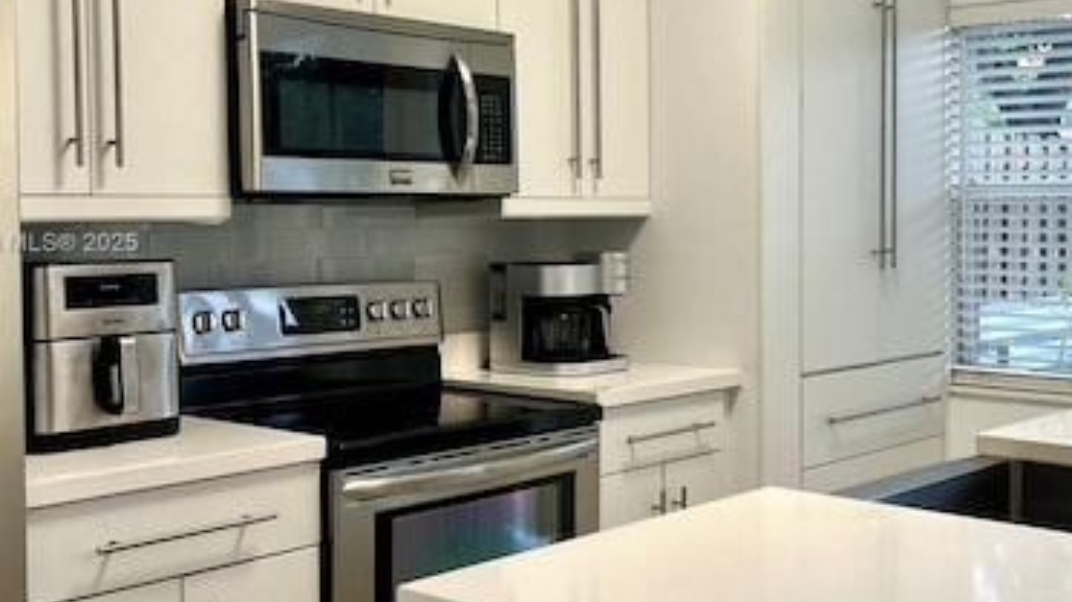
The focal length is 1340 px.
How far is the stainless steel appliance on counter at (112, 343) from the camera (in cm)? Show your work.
Endpoints: (102, 261), (102, 444)
True span: about 31.9 cm
Span in the image = 444 - 261 = 183 px
Distance = focal length * true span / span in the image = 1340 * 31.9 / 183 = 233.6 cm
